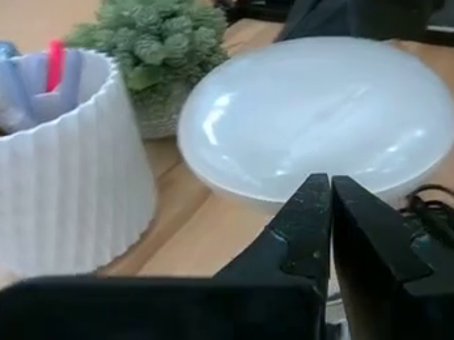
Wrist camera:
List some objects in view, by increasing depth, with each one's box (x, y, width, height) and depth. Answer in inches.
- blue marker: [59, 48, 23, 66], 11.4 in
- pink pen: [46, 39, 18, 54], 11.8 in

